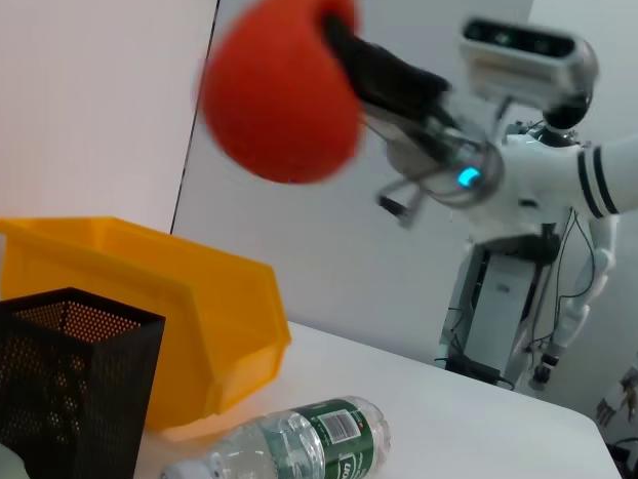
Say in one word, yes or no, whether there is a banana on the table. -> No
how far apart the pen holder near [65, 383] and the surface at [443, 340]
Answer in m. Roughly is fine. -> 2.4 m
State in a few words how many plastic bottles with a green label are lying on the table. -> One bottle
How far does the surface at [508, 352] lie from the point of view of this shot, in m? Roughly is fine. -> 2.5 m
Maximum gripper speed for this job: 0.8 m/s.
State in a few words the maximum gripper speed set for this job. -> 0.8 m/s
Does the pen holder near [65, 383] lie farther from the camera than the surface at [443, 340]? True or false? -> false
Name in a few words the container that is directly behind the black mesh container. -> The yellow bin
